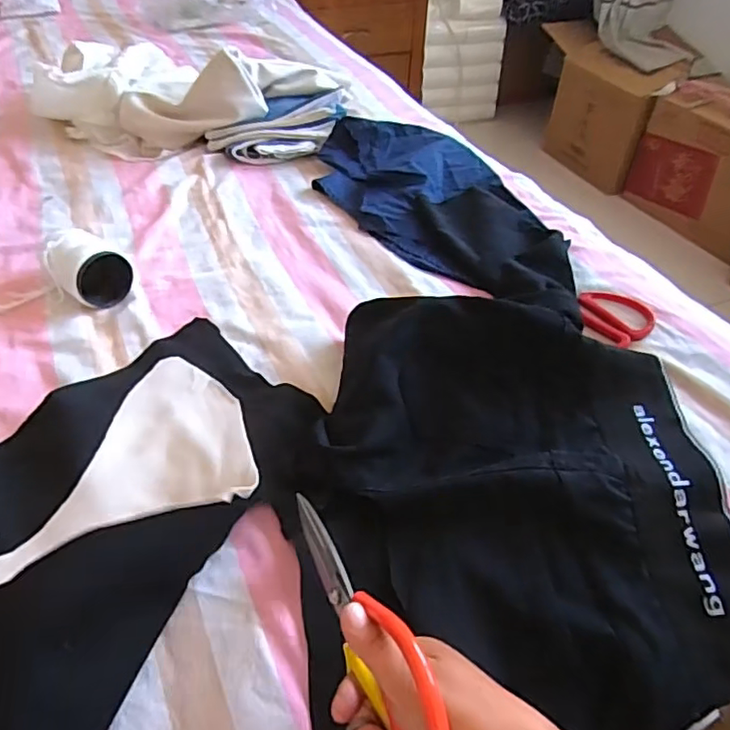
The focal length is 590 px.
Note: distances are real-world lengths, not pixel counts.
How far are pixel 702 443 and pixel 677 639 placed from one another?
175 mm

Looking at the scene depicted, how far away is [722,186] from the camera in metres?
1.622

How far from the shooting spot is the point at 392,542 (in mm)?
435

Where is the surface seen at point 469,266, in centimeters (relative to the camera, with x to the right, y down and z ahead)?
(12.2, -11.4, 68.9)

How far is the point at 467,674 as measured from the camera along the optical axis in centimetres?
30.6

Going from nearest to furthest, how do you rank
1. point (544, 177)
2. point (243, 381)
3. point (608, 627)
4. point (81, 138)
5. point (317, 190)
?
point (608, 627)
point (243, 381)
point (317, 190)
point (81, 138)
point (544, 177)

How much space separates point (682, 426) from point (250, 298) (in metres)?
0.453

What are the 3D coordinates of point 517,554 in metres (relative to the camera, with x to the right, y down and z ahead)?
(0.111, 0.138, 0.431)

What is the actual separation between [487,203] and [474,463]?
0.420 m

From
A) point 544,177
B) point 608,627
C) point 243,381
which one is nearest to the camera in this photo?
point 608,627

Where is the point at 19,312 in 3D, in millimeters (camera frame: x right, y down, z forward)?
(-370, -57, 633)

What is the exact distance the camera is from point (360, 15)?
1856 mm

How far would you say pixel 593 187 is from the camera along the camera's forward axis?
199.2 cm

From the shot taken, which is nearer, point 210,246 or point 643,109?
point 210,246

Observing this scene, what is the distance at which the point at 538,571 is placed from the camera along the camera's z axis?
1.393 feet

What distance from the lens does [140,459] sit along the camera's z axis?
49.4 centimetres

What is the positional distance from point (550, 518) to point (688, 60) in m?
1.850

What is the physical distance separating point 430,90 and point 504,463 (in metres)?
2.041

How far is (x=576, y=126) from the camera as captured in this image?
6.562 feet

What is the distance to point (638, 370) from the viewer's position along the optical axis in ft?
1.794

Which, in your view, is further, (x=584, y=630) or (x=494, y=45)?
(x=494, y=45)

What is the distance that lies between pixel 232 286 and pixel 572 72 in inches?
70.55

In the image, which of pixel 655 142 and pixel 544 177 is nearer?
pixel 655 142
